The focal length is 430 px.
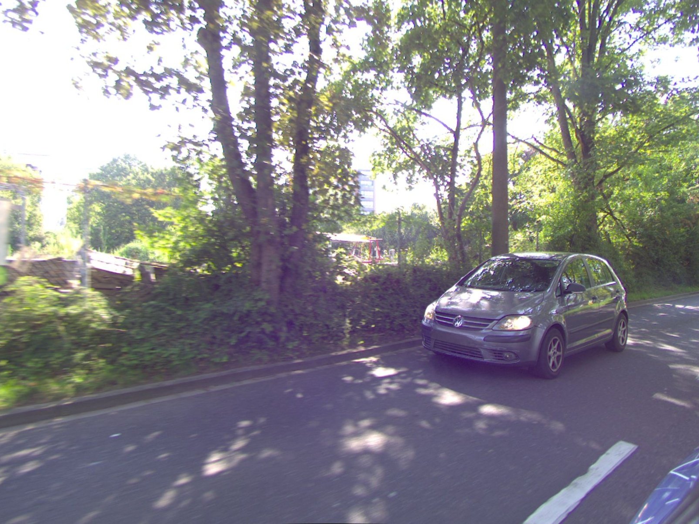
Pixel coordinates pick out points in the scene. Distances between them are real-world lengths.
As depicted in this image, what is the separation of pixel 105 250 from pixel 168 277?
86 cm

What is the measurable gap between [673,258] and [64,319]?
24.6m

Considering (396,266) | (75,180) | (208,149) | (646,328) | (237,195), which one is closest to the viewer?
(75,180)

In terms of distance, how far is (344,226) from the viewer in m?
8.35

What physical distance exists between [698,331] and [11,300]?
11738 mm

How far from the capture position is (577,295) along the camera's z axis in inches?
235

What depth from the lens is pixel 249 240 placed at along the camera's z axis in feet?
19.9

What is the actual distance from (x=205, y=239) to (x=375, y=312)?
10.0ft

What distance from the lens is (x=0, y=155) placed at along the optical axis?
4513 centimetres

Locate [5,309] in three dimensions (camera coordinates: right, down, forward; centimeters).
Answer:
(-384, 51, 472)

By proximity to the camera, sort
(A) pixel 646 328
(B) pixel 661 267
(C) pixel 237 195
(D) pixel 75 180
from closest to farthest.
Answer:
(D) pixel 75 180, (C) pixel 237 195, (A) pixel 646 328, (B) pixel 661 267

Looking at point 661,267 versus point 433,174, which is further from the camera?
point 661,267

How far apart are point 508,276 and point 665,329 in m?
4.40

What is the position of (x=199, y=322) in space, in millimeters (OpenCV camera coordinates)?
(-2015, 779, 5755)

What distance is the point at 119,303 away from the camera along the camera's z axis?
221 inches

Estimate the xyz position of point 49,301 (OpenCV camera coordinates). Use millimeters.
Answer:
(-3676, 460, 5190)

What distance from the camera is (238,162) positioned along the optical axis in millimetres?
6080

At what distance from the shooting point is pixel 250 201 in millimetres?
6231

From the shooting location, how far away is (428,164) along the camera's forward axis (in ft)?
36.3

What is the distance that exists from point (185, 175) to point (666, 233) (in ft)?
72.5

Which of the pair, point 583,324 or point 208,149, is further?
point 208,149

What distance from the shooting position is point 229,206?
575cm

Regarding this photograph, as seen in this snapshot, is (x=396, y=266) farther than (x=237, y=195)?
Yes
